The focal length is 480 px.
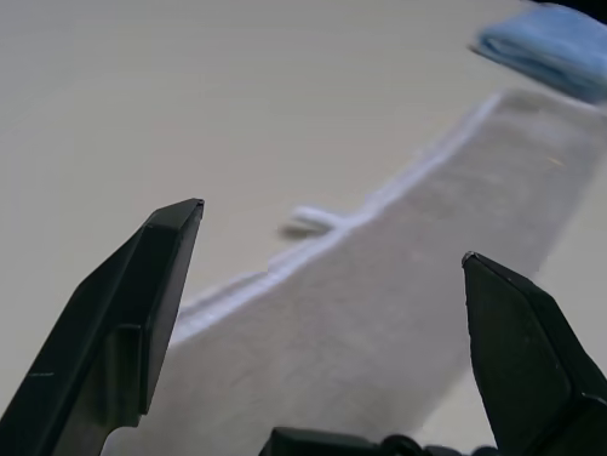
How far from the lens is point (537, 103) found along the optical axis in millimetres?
417

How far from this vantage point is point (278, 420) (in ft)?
0.679

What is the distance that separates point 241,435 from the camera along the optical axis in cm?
20.0

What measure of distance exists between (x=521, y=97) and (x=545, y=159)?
0.088 m

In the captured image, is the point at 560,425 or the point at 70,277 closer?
the point at 560,425

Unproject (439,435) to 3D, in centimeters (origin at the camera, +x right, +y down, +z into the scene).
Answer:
(5.9, 9.0, 20.8)

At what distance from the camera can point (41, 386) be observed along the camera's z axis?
6.7 centimetres

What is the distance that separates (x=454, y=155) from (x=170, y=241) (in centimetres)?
29.3

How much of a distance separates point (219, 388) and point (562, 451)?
15.5cm

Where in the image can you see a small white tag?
[313,217]

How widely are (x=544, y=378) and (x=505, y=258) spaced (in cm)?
21.5

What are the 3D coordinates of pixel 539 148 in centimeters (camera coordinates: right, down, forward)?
(18.6, -6.3, 37.2)

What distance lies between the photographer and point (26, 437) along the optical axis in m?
0.061

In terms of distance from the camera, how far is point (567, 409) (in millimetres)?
82

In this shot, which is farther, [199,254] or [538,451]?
[199,254]

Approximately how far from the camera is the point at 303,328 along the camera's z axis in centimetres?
24.2

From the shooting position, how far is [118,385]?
3.22 inches
